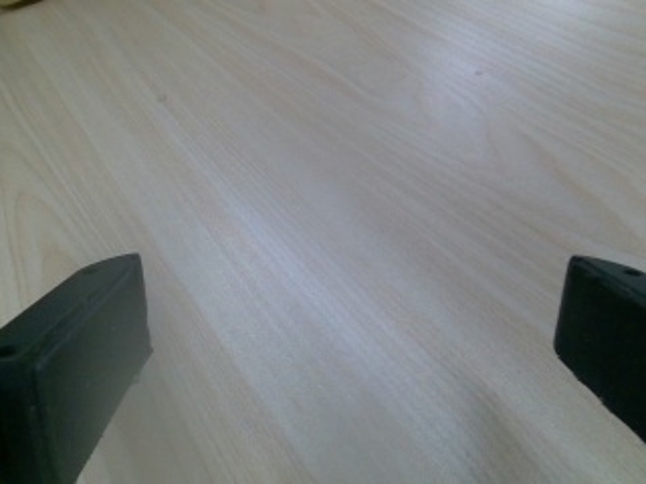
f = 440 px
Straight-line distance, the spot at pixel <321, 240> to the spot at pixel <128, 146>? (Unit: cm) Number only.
11.3

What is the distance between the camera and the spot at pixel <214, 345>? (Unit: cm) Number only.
14.6

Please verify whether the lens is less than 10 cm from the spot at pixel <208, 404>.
nope

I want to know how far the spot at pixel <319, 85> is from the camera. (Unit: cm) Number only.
22.4

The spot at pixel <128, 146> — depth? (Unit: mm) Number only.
209

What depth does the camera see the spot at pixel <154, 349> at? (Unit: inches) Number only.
5.7

